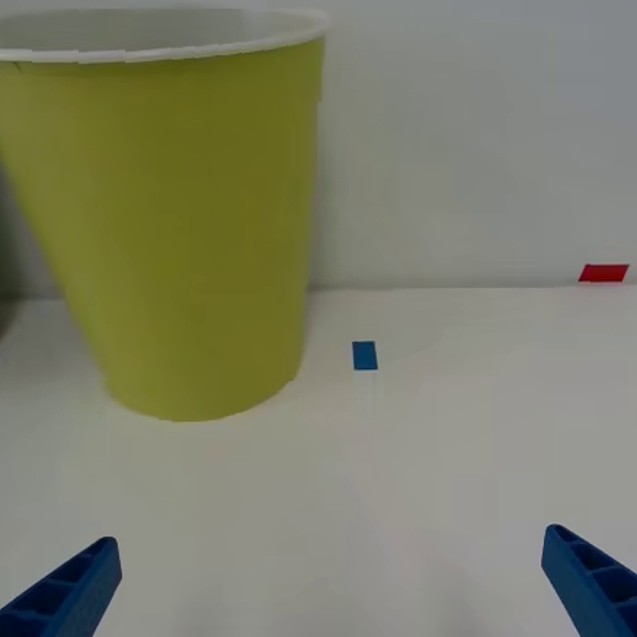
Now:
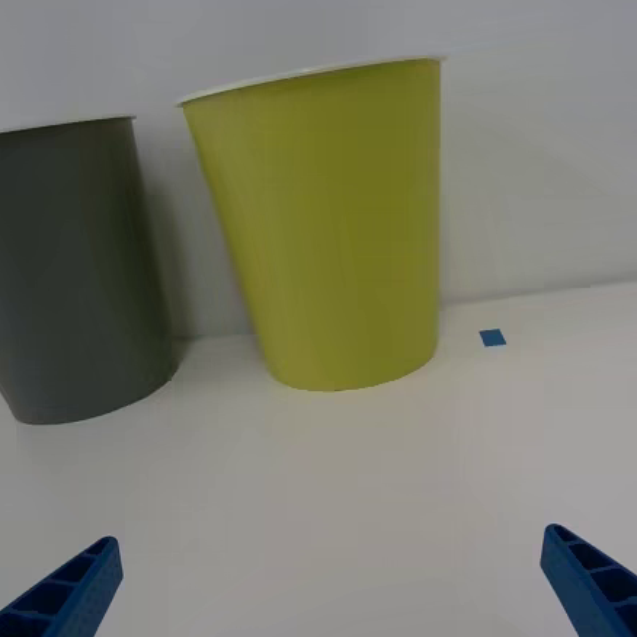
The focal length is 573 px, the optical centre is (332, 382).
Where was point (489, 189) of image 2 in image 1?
[386, 168]
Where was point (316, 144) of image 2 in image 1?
[133, 153]
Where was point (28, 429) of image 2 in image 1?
out of view
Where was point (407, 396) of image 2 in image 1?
[252, 442]
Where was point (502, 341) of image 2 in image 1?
[374, 363]
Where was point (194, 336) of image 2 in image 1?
[22, 295]
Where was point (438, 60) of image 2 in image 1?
[320, 37]
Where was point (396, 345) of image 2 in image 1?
[246, 377]
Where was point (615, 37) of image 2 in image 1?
[556, 5]
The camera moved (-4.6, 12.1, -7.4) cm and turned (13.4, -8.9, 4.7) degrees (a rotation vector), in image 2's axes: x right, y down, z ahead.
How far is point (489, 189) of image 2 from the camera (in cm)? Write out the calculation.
Match in image 1: (386, 168)
Lens distortion: small
Corrected for the turn = (386, 168) rotated by (-13.4, 8.9, -4.7) degrees = (460, 301)
Parallax in y = 301 - 189 = 112 px
Pixels from centre = 301 - 382 = -81 px
Depth = (focal length · move down - pixels from centre · move ahead) / parallax = (573 · 12.1 - (-81) · (-7.4)) / 112 = (6933.3 - 599.4) / 112 = 6333.9 / 112 = 56.6 cm
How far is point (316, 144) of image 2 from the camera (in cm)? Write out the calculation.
Match in image 1: (133, 153)
Lens distortion: small
Corrected for the turn = (133, 153) rotated by (-13.4, 8.9, -4.7) degrees = (226, 315)
Parallax in y = 315 - 144 = 171 px
Pixels from centre = 315 - 382 = -67 px
Depth = (focal length · move down - pixels from centre · move ahead) / parallax = (573 · 12.1 - (-67) · (-7.4)) / 171 = (6933.3 - 495.8) / 171 = 6437.5 / 171 = 37.6 cm
